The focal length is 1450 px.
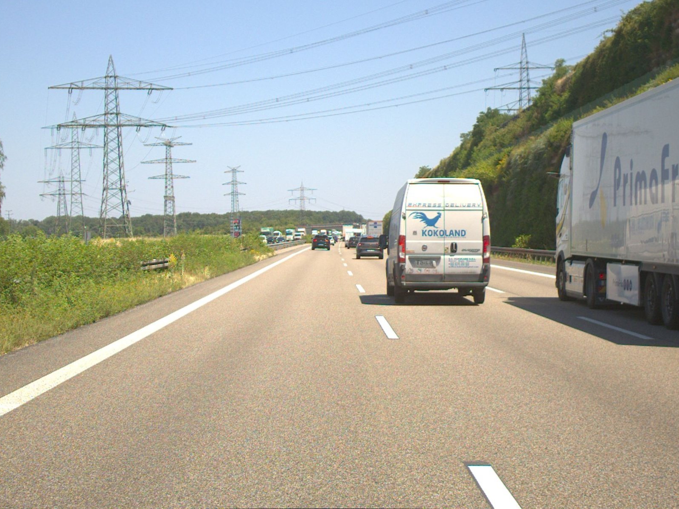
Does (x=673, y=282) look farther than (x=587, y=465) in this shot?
Yes

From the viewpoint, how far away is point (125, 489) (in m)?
8.64

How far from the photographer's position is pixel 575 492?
862 centimetres

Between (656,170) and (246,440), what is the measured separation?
16.1 metres

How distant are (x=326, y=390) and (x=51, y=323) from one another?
324 inches

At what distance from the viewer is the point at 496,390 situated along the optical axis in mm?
14406

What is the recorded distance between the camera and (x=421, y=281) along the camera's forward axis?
98.2 ft

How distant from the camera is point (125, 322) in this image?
2473 centimetres

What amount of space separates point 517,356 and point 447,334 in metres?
4.22

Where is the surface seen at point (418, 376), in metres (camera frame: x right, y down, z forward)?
(0.85, 1.31, 15.73)

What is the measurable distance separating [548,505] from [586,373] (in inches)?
314

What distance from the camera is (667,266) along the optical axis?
81.2ft

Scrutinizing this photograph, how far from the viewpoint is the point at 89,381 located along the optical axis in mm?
15200

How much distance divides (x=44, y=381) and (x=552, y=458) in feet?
21.6

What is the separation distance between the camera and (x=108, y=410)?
12.4 meters

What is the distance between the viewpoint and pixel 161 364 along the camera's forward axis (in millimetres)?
17057

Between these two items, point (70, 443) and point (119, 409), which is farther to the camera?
point (119, 409)

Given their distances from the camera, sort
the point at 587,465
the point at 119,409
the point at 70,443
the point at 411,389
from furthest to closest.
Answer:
the point at 411,389
the point at 119,409
the point at 70,443
the point at 587,465

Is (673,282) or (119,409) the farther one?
(673,282)

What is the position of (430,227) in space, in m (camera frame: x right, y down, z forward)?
(1.89, -0.54, 30.08)

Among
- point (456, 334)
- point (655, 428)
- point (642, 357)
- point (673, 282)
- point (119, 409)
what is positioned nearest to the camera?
point (655, 428)

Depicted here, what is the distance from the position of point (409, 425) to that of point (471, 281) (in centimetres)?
1857

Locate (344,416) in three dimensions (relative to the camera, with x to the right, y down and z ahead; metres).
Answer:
(0.04, 1.37, 12.40)
